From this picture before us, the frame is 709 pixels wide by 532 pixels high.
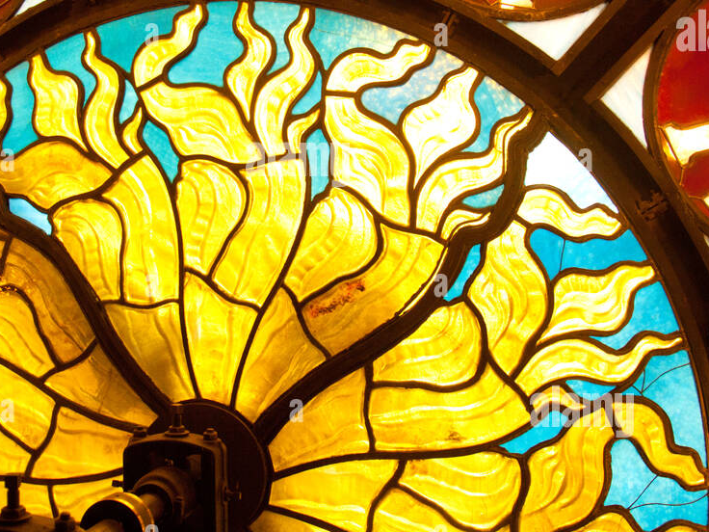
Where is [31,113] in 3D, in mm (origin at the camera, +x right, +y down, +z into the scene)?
(-1712, -807, 4227)

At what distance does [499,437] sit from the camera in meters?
3.99

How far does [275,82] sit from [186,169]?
2.12ft

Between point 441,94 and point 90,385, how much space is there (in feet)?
7.62

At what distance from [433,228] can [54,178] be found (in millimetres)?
1993

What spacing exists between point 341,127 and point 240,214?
68 centimetres

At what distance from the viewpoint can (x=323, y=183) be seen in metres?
4.08

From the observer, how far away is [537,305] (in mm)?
3983

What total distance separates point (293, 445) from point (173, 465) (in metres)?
0.73

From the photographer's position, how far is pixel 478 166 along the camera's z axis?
3.97 m

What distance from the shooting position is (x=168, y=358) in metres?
4.24

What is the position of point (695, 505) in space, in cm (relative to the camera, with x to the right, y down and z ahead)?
(154, 108, 396)

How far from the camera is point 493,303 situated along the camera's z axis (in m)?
4.00

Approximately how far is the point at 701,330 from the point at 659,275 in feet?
1.01

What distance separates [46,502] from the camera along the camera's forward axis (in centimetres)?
427

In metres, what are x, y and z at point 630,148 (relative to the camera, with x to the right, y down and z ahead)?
(1.28, -0.55, 3.91)

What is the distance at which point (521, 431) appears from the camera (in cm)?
398

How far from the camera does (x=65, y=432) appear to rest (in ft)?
14.0
